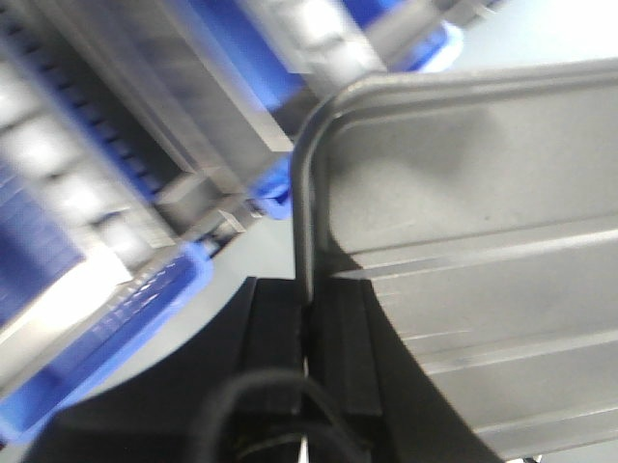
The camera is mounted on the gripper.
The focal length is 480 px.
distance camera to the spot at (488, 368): 7 inches
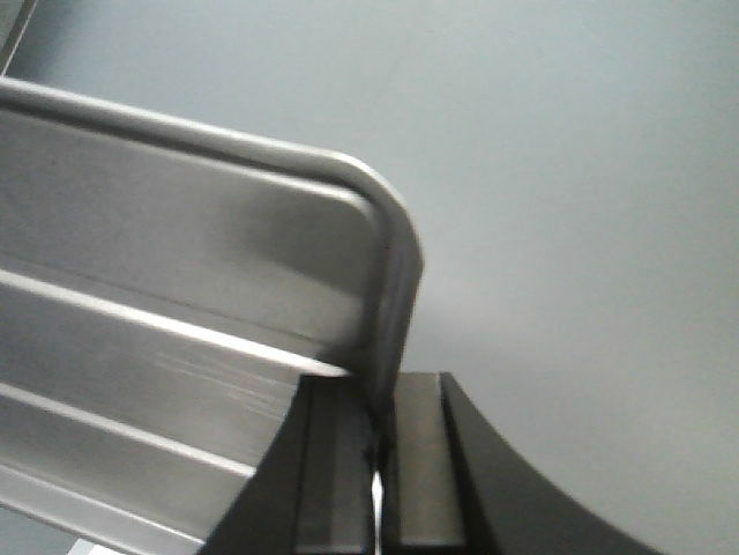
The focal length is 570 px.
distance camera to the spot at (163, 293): 5 inches
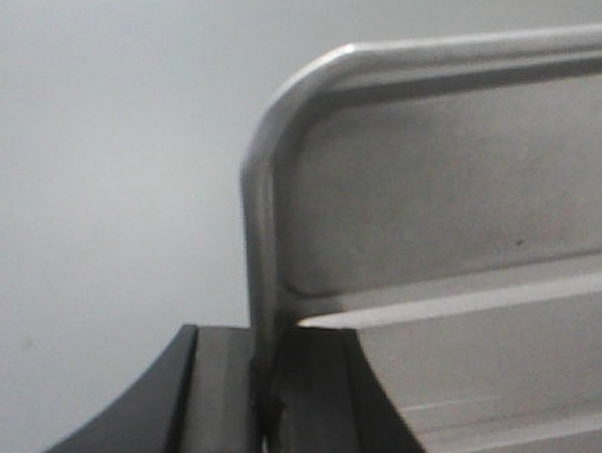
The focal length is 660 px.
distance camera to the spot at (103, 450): 3 inches
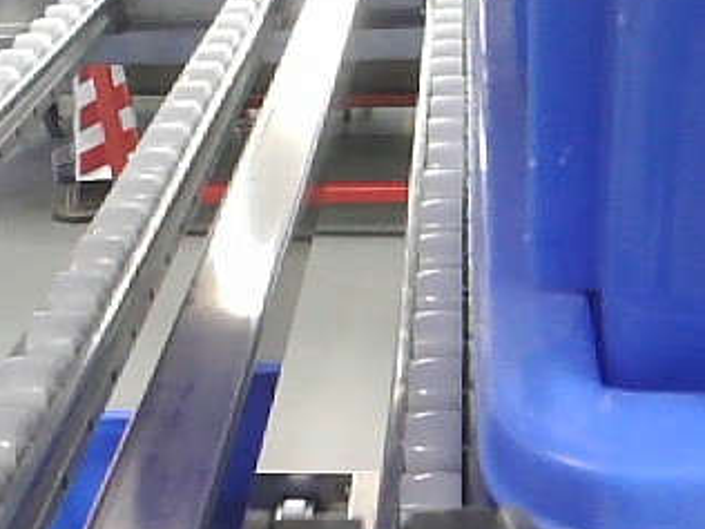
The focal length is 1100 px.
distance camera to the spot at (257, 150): 25 inches
